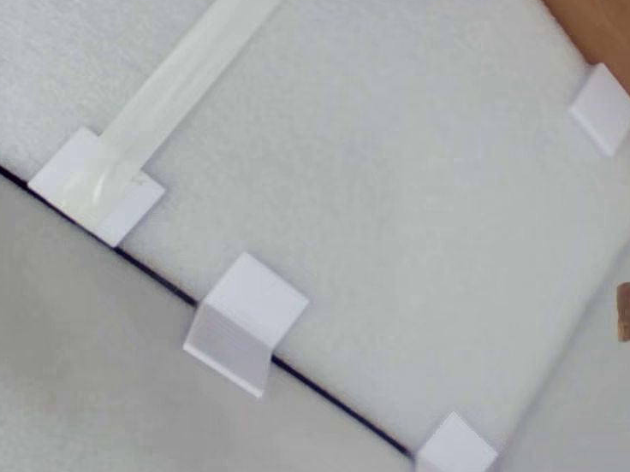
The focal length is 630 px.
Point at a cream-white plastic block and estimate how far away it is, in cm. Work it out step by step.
Location: (252, 305)
Edge pixels: (207, 296), (278, 342)
Span in the image = √((278 - 207)² + (342 - 296)²) = 85 px
Real span ≈ 7.5 cm
Depth = focal length · real span / span in the image = 630 · 7.5 / 85 = 55.6 cm
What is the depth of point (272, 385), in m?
0.54
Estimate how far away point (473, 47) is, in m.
0.61
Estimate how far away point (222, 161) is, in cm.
53.1
